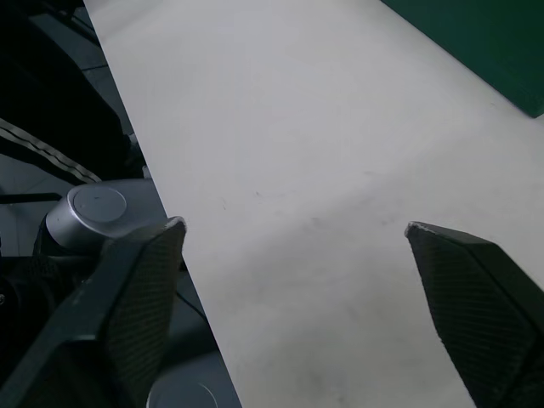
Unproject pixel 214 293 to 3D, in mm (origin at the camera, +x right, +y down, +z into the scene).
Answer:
(-27, 44, 163)

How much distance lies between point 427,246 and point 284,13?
20.4 cm

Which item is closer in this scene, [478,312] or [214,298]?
[478,312]

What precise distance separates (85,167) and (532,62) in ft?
3.07

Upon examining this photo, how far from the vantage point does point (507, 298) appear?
0.203ft

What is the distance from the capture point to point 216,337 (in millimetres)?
155

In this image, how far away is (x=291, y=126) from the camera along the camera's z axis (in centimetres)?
19.1

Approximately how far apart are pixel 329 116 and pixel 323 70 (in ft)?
0.11

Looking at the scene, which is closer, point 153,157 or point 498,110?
point 498,110

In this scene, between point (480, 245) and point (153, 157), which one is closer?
point (480, 245)

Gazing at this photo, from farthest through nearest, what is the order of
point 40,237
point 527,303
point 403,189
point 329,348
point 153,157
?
point 40,237 → point 153,157 → point 403,189 → point 329,348 → point 527,303

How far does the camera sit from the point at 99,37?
279mm

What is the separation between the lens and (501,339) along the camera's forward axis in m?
0.06

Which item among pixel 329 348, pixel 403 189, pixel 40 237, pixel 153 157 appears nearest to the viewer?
pixel 329 348

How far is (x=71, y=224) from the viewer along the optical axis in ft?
1.15

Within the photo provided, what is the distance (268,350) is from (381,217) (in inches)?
3.11

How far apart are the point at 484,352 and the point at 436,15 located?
0.579 feet

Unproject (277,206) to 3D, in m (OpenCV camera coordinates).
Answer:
(0.004, 0.002, 0.173)

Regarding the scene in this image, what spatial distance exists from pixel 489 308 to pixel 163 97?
22.4 centimetres

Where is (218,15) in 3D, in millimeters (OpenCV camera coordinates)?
(-39, -142, 248)

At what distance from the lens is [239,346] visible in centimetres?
15.0

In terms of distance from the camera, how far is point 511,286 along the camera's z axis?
0.06 metres

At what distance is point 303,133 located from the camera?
0.612ft
